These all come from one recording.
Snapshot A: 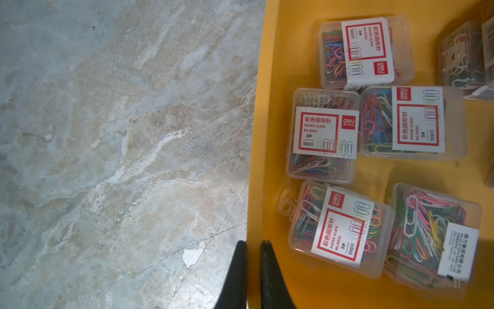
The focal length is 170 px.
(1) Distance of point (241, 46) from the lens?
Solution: 6.9 in
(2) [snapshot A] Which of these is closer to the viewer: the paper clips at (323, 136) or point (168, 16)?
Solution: the paper clips at (323, 136)
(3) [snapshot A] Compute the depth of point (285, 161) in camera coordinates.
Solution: 5.9 in
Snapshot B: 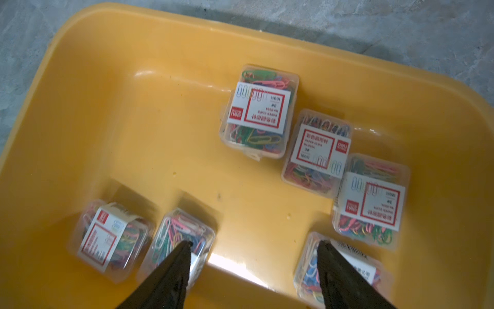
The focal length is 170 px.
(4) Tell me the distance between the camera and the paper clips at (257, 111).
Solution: 5.7 in
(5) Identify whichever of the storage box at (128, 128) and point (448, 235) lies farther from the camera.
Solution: the storage box at (128, 128)
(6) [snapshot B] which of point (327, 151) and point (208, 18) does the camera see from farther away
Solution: point (208, 18)
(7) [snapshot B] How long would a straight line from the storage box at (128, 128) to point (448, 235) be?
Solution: 12.1 in
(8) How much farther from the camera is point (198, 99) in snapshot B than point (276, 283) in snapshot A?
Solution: 5.4 in
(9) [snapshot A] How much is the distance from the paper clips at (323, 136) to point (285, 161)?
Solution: 1.4 in
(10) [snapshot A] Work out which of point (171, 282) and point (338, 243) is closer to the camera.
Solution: point (338, 243)
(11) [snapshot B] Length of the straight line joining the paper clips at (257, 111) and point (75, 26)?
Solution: 7.0 in
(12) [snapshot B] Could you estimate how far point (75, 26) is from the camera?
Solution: 6.1 in
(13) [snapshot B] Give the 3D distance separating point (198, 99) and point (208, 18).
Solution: 4.0 in
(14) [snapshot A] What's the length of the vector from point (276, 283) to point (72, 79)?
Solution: 10.0 in
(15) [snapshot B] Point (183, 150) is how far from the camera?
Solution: 7.7 in
